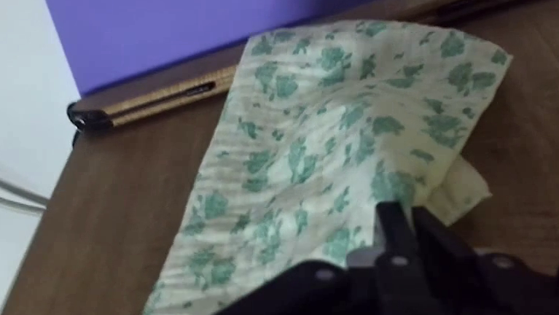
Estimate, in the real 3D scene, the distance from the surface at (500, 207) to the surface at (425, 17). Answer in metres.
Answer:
0.153 metres
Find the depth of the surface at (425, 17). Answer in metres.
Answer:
0.332 metres or so.
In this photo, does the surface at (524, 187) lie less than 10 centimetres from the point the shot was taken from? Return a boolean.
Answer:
false
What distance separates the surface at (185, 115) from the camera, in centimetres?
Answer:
Roughly 37.1 centimetres from the viewpoint.
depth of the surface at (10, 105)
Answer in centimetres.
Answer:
That's 46.0 centimetres.
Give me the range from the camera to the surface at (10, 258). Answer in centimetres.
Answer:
Somewhere near 51.8 centimetres.
